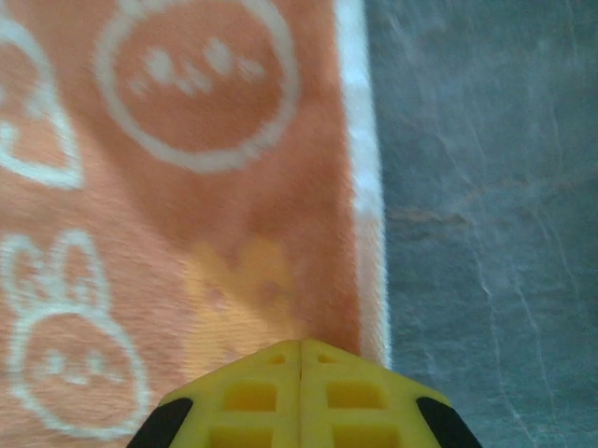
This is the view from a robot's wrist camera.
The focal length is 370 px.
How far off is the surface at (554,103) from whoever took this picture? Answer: Roughly 3.2 inches from the viewpoint.
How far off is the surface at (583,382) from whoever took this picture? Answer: Roughly 3.5 inches from the viewpoint.
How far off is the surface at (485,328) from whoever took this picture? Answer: Roughly 3.7 inches from the viewpoint.
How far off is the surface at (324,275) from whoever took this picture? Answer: Roughly 3.8 inches from the viewpoint.
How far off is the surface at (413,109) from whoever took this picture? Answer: Roughly 3.5 inches from the viewpoint.
